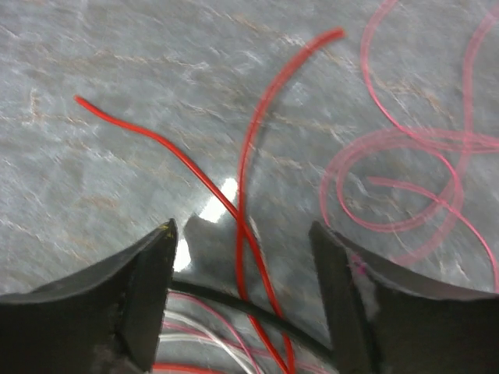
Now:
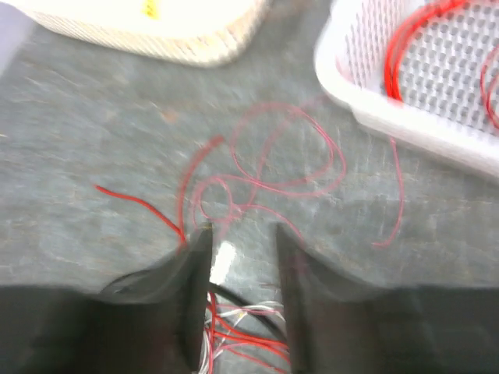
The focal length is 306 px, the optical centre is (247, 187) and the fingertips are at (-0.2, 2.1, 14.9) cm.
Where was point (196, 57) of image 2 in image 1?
out of view
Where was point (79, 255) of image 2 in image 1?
[40, 223]
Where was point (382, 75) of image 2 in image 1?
out of view
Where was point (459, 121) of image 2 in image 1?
out of view
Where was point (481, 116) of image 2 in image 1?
out of view
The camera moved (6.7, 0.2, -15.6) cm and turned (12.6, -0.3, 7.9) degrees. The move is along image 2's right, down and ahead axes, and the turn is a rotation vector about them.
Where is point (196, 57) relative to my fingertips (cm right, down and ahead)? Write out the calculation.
Match in image 1: out of view, so can't triangulate
Estimated depth ≈ 33.2 cm
Right of the camera ≈ -5.6 cm
Down from the camera ≈ -14.3 cm
From the fingertips = (right, down, depth) − fingertips = (-5.6, -14.3, 33.2) − (-0.2, 2.1, 14.9) = (-5.4, -16.4, 18.3) cm
Would the fingertips close on that exact spot? no
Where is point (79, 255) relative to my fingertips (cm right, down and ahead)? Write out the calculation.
Match in image 1: (40, 223)
Lens distortion: small
With the camera's turn undone = (40, 223) rotated by (-12.6, 0.3, -7.9) degrees = (41, 324)
Disparity in y = 324 − 255 = 69 px
Pixels from centre = 324 − 187 = 137 px
Depth = (focal length × move down − pixels from centre × move ahead) ÷ disparity = (306 × 0.2 − 137 × (-15.6)) ÷ 69 = (61.2 − (-2137.2)) ÷ 69 = 2198.4 ÷ 69 = 31.9 cm
Right of the camera ≈ -17.8 cm
Down from the camera ≈ 7.2 cm
From the fingertips = (right, down, depth) − fingertips = (-17.8, 7.2, 31.9) − (-0.2, 2.1, 14.9) = (-17.6, 5.1, 17.0) cm
Would the fingertips close on that exact spot? no
